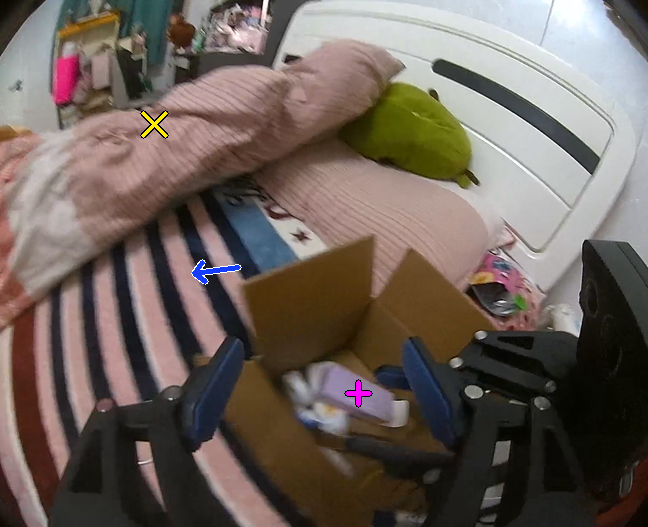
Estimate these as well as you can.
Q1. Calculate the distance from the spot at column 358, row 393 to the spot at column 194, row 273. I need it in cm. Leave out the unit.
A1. 28.6

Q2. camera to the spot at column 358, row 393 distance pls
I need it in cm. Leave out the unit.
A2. 25.6

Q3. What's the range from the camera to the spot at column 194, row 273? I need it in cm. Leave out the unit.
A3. 36.1

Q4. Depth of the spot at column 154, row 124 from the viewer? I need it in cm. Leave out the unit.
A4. 33.0

